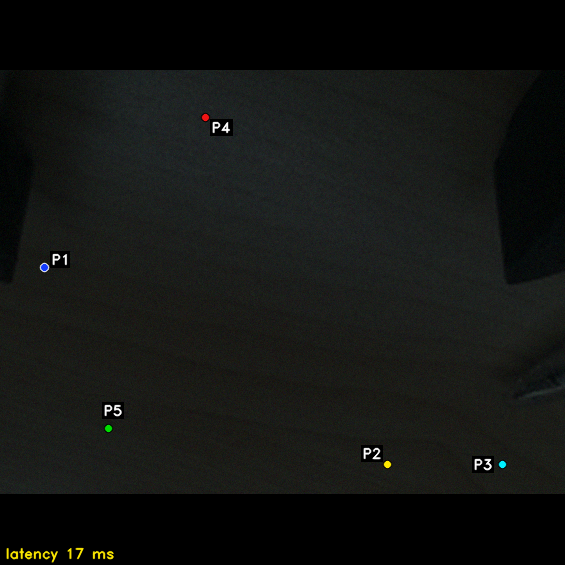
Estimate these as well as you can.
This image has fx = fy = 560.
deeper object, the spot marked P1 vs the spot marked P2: the spot marked P2
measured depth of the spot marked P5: 13.2 centimetres
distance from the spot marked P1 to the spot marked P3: 11.4 centimetres
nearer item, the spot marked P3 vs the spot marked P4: the spot marked P4
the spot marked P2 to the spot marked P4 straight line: 9.0 centimetres
